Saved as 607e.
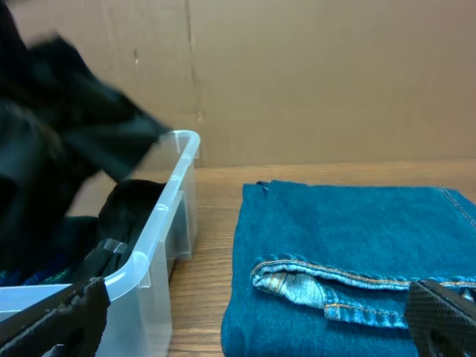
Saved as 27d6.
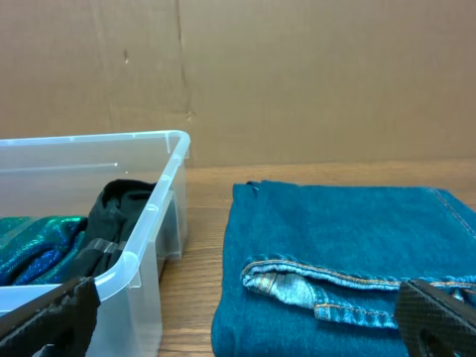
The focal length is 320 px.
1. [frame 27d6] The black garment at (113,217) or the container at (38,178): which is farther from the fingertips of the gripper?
container
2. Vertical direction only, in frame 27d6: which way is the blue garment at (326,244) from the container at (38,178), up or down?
down
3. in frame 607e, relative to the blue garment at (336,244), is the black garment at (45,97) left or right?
left
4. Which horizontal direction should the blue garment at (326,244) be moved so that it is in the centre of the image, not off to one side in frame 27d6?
left
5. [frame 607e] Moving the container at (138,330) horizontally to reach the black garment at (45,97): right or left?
left
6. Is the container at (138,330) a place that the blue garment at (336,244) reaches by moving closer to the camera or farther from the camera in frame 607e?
closer
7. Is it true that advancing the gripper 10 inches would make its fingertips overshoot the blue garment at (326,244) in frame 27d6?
yes
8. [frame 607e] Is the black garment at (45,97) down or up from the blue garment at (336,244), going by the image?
up
